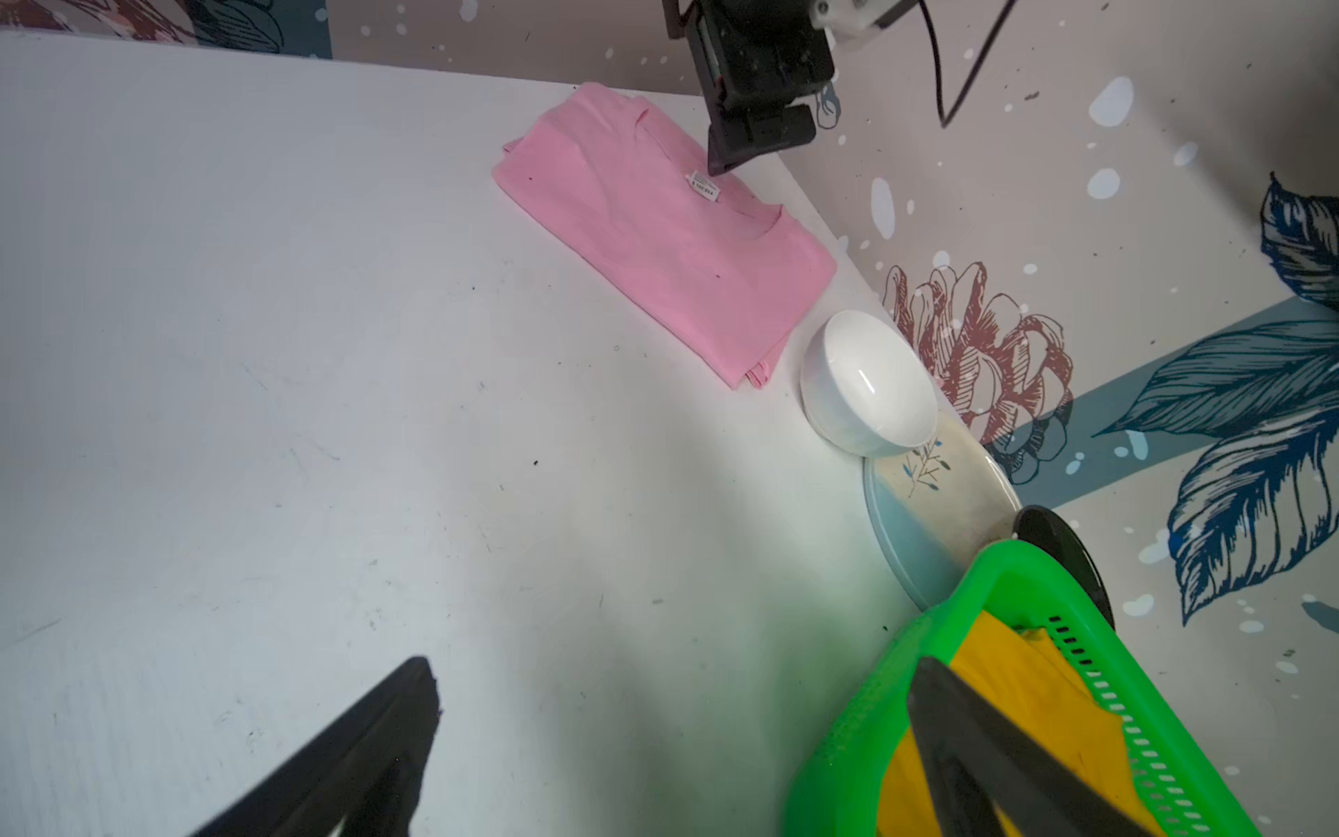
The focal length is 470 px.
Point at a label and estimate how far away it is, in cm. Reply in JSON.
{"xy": [708, 193], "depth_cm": 45.8}
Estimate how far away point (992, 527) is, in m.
0.445
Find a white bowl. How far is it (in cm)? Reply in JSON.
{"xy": [867, 388], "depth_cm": 41.7}
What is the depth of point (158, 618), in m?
0.184
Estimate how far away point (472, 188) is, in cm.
34.5
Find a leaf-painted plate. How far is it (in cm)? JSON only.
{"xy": [941, 498], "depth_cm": 43.1}
